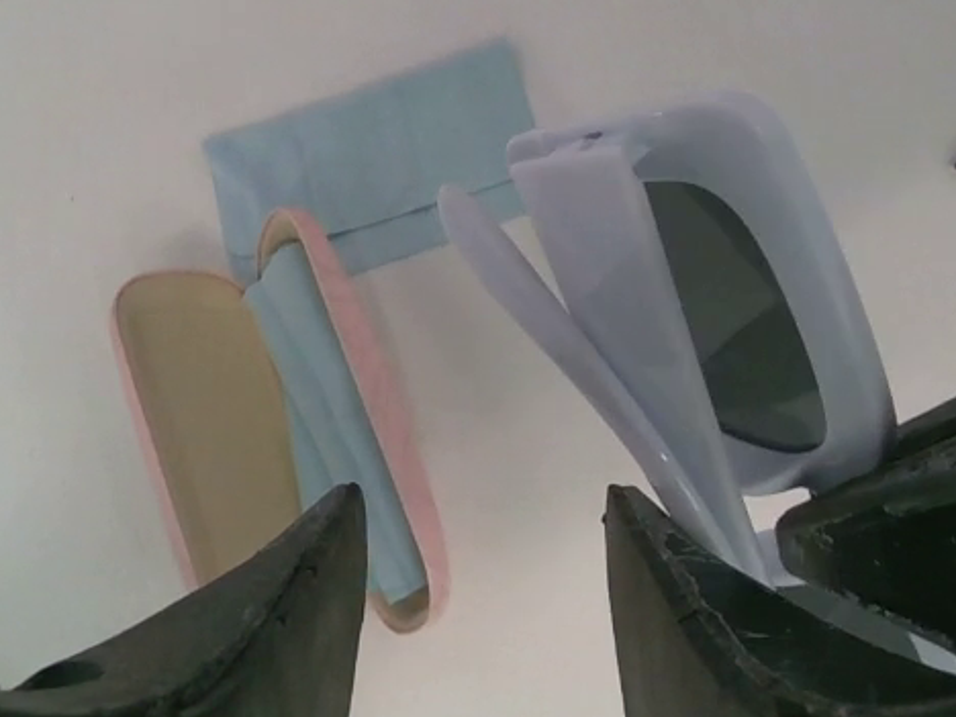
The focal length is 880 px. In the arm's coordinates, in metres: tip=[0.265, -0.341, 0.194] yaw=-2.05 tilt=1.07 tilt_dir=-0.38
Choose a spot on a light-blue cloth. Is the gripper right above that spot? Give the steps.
Light-blue cloth: at (348, 160)
Going straight down, the gripper lands at: (572, 536)
Gap right in the image ≈ -0.090 m
Gap up in the image ≈ 0.154 m
Image right, in the arm's axes = (cos(yaw), sin(yaw)) = (cos(-2.05), sin(-2.05)) = (-0.461, -0.887)
Image up, in the arm's axes = (-sin(yaw), cos(yaw)) = (0.887, -0.461)
Move = gap right · image right + gap up · image up = -0.090 · (-0.461, -0.887) + 0.154 · (0.887, -0.461) = (0.178, 0.009) m
New position = tip + move = (0.265, -0.341) + (0.178, 0.009) = (0.443, -0.332) m
Distance to move = √(0.178² + 0.009²) = 0.178 m
Lined up (within 0.02 m)? 0.178 ≥ 0.02, so no
